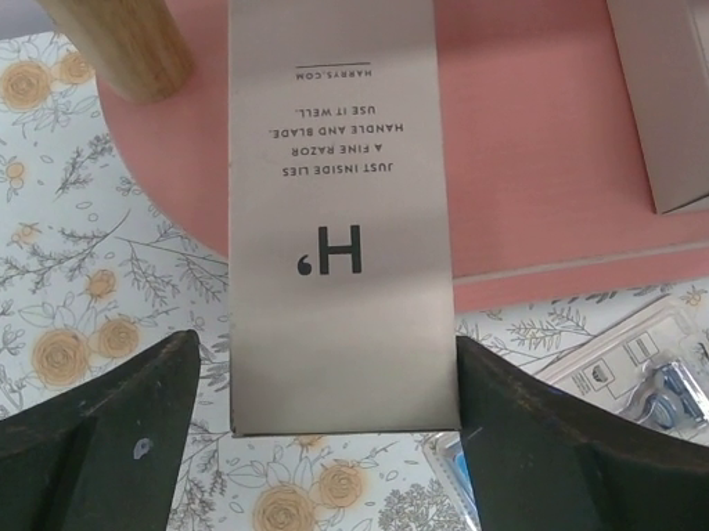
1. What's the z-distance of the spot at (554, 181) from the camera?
approx. 17.6 centimetres
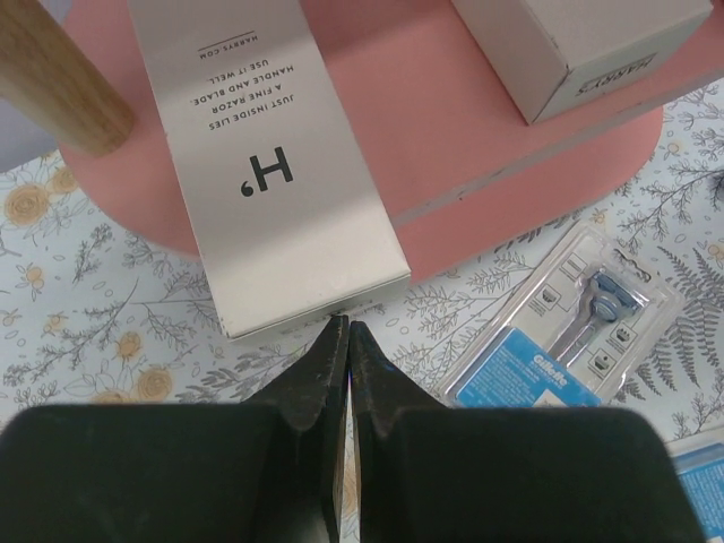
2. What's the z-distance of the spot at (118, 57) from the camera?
approx. 18.5 centimetres
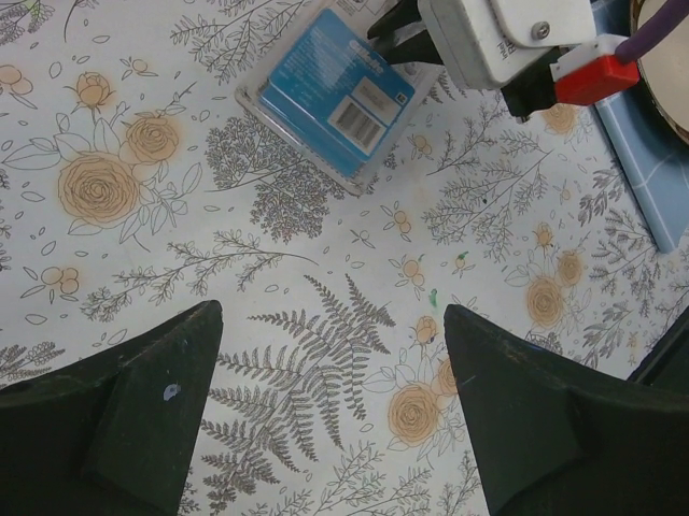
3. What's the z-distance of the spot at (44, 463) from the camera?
approx. 6.1 centimetres
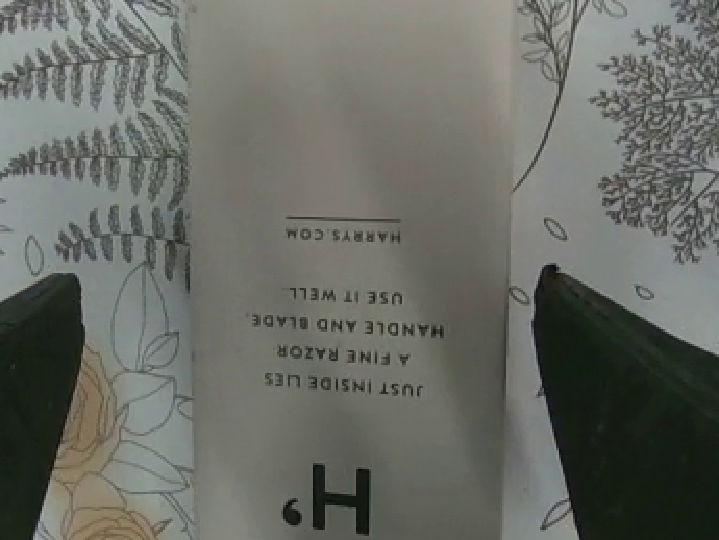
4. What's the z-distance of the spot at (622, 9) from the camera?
approx. 15.7 centimetres
